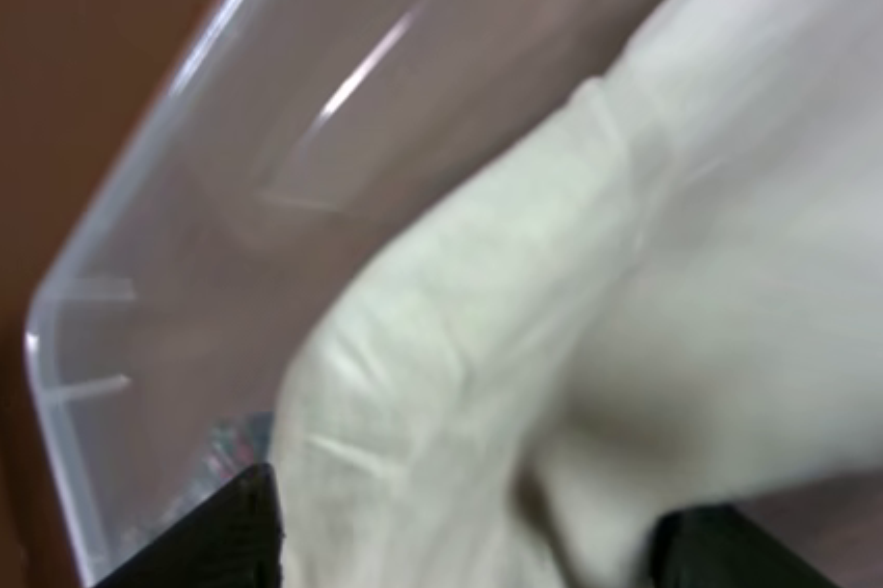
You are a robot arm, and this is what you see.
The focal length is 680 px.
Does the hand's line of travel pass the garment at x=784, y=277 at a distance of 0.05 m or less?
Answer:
No.
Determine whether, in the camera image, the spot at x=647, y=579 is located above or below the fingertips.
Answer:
Below.
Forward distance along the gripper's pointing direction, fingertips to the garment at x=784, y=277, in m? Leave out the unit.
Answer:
0.093
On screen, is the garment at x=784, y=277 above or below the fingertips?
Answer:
Above.
